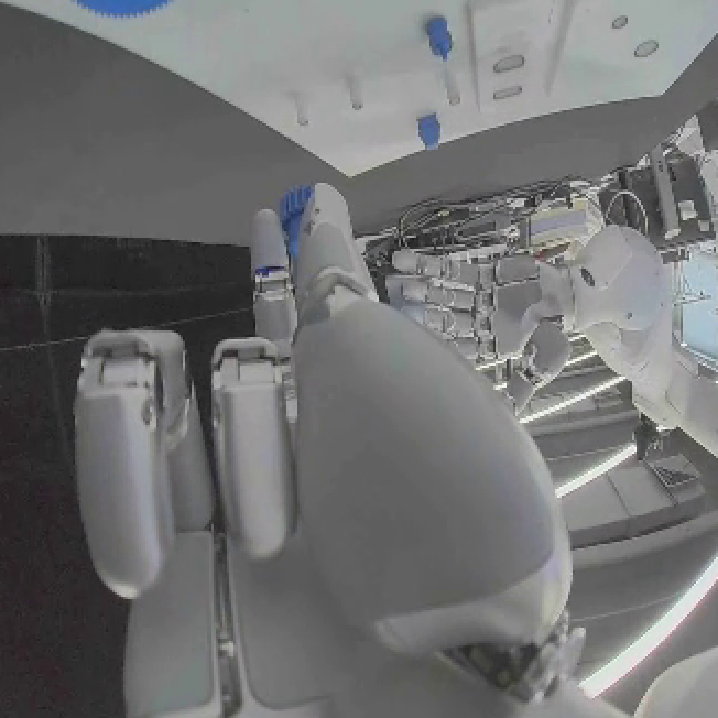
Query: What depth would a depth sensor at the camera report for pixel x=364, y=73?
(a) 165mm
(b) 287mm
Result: a
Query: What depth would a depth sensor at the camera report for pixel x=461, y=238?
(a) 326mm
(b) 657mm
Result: b
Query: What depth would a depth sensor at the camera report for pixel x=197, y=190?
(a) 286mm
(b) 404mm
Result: a
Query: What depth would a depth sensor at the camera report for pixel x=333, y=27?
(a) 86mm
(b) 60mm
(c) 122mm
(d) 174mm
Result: c
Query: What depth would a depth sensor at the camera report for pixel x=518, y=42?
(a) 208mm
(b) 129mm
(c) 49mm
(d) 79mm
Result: b
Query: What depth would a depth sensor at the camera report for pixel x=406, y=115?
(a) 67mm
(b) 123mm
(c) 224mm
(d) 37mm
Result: c
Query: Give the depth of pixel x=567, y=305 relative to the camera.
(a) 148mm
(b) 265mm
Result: b
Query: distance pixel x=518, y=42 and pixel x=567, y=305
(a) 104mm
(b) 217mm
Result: b
